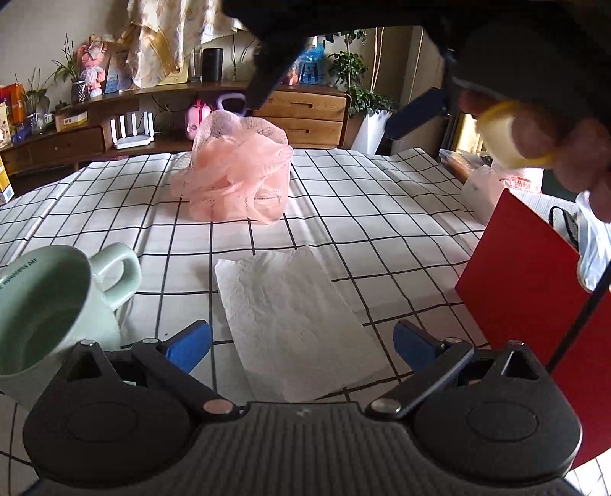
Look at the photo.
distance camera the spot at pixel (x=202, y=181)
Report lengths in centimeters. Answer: 24.6 centimeters
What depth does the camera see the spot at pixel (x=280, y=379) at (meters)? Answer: 0.155 meters
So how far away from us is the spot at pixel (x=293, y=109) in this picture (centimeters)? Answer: 132.9 centimeters
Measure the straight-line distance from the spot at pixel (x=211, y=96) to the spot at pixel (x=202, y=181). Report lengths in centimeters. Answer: 134.0 centimeters
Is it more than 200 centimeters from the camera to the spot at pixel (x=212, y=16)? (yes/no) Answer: no
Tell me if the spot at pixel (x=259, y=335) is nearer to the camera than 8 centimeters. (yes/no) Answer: no
